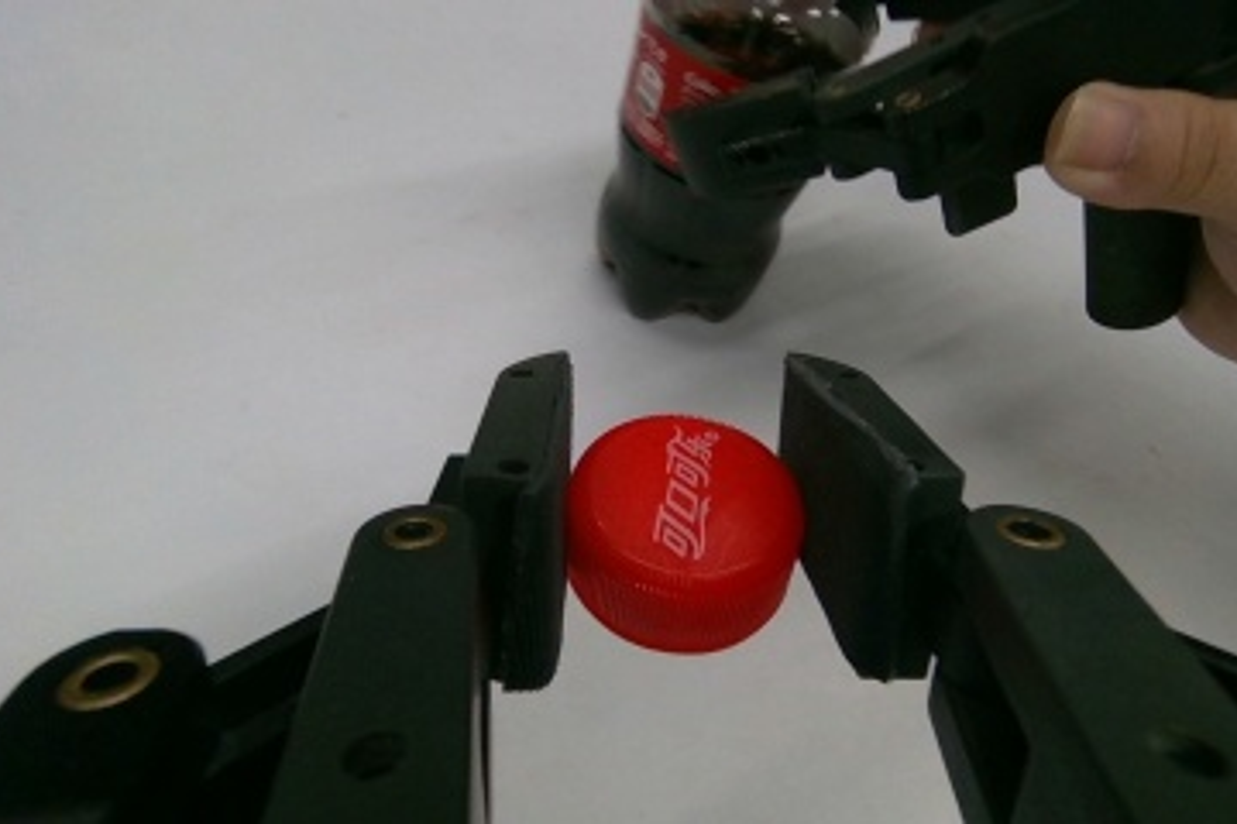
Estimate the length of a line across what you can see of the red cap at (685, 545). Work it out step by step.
Physical span ~ 3.0 cm
Opposite edges: (685, 417), (685, 650)
Span in pixels = 650 - 417 = 233 px
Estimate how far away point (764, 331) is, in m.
0.269
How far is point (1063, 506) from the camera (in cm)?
25.0
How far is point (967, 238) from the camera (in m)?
0.316
